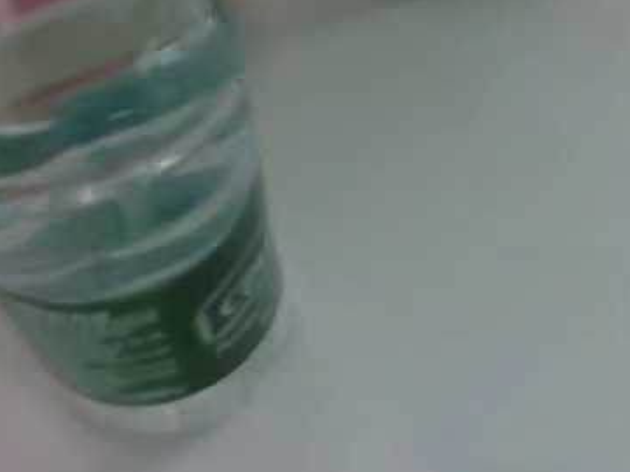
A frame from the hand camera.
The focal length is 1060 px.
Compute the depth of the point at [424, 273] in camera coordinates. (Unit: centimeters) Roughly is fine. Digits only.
28
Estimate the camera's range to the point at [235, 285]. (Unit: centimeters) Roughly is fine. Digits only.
21
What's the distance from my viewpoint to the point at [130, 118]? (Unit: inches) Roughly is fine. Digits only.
7
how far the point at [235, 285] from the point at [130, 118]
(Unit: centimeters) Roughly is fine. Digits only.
5
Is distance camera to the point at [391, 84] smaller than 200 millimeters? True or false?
False
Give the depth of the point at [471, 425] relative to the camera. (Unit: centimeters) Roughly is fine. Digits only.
26
